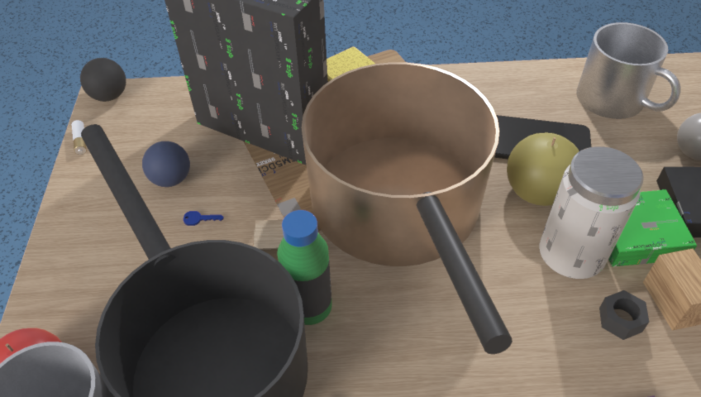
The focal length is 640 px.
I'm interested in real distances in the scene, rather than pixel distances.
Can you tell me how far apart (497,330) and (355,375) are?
181mm

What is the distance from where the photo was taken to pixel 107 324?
53.8 cm

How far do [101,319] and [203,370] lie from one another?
114 mm

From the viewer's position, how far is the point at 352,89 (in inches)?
28.42

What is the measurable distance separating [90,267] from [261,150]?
0.786 feet

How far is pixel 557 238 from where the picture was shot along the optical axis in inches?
24.82

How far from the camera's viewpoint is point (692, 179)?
2.339 ft

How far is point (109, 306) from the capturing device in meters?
0.54

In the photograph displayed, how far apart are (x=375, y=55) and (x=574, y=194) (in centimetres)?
41.9

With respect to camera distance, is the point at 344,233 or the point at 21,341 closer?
the point at 21,341

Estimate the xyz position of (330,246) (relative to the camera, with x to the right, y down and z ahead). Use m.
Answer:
(-0.022, 0.053, 0.691)

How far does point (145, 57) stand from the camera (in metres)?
2.24

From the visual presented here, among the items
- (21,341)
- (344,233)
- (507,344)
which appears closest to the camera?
(507,344)

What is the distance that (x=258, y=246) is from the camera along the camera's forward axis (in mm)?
653

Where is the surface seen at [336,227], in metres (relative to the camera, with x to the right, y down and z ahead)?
(-0.014, 0.030, 0.661)

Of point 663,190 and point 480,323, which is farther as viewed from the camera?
point 663,190

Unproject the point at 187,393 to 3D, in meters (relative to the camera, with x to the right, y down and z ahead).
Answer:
(-0.149, 0.178, 0.582)

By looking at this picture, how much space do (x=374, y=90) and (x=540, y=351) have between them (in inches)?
13.25

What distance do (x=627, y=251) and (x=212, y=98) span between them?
0.49 m

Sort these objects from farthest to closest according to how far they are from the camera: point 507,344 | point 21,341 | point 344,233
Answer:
1. point 344,233
2. point 21,341
3. point 507,344

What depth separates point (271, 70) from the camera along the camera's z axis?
26.78 inches

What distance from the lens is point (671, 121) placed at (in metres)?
0.81
